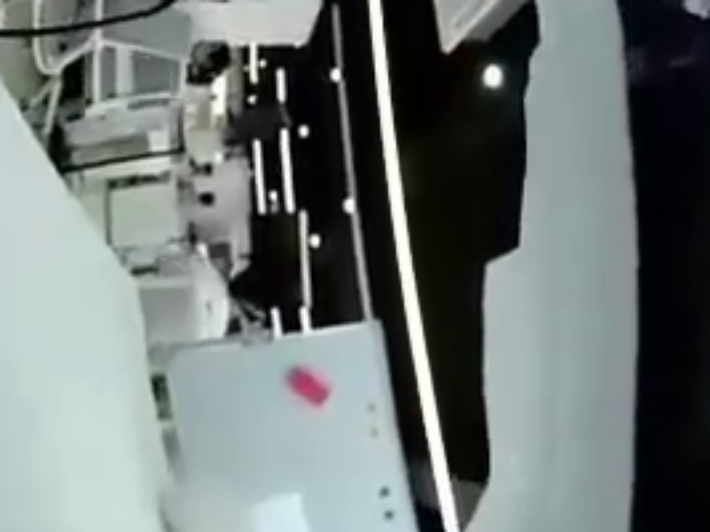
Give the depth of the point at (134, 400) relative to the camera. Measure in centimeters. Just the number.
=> 82.1
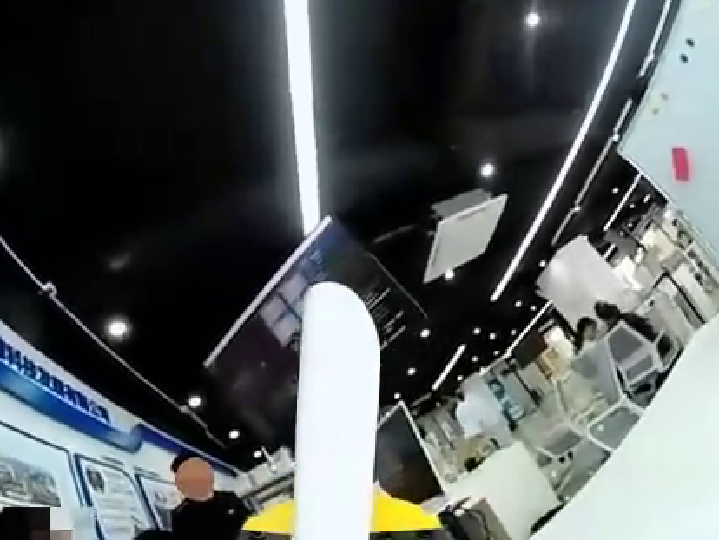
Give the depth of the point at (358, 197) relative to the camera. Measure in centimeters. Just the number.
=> 300.4
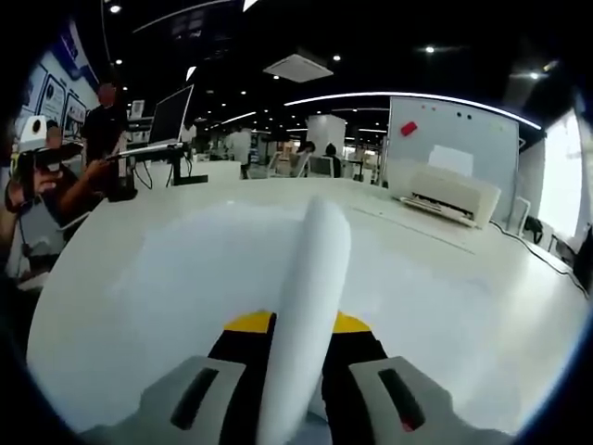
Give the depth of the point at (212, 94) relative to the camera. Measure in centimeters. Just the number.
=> 418.2
